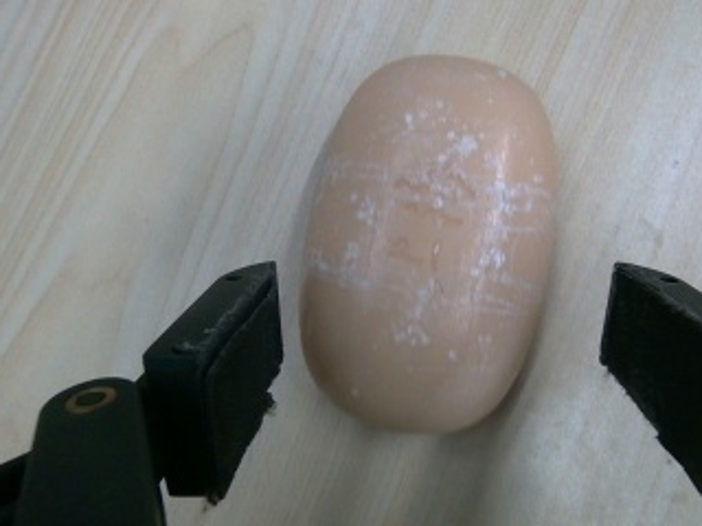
Looking through the camera, the soap bar at pixel (428, 248) is about 10 cm away.
A gripper closing on the soap bar at pixel (428, 248) needs an opening of about 6 cm.
Based on the photo, the length of the soap bar at pixel (428, 248) is estimated at 9 cm.
